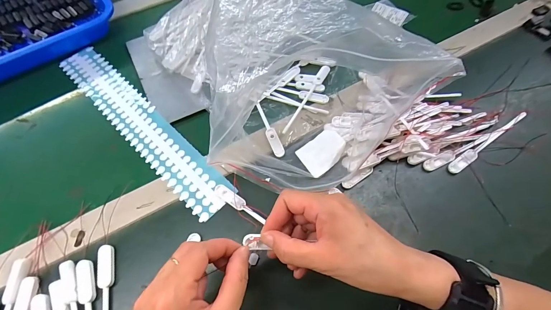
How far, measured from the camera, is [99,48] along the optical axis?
485 millimetres

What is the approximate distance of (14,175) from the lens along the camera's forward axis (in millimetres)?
374

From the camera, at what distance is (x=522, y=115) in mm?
382

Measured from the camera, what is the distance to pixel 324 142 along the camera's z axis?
36.5 centimetres

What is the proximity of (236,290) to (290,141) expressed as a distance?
0.212 m

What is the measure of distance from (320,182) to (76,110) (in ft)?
1.243

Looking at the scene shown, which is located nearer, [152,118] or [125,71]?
[152,118]

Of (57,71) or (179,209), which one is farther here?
(57,71)

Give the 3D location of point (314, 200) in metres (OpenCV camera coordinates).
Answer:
(0.034, 0.039, 0.241)

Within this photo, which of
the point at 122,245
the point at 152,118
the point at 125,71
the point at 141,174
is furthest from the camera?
the point at 125,71

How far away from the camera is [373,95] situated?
0.399 metres

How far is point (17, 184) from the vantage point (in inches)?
14.47

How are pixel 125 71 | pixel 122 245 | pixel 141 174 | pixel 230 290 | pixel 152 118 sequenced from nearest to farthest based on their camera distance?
1. pixel 230 290
2. pixel 122 245
3. pixel 141 174
4. pixel 152 118
5. pixel 125 71

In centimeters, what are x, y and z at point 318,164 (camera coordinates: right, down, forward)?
(5.4, 1.2, 35.3)

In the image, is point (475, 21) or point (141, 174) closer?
point (141, 174)

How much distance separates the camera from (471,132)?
1.220 feet

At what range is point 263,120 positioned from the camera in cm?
39.4

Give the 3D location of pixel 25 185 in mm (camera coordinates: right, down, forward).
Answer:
(-328, 40, 366)

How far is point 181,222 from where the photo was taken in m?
0.339

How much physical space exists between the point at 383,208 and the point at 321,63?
0.803ft

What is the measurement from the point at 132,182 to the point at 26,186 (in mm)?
139

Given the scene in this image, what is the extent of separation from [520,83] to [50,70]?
74.1 cm

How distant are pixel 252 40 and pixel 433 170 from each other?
0.321 metres
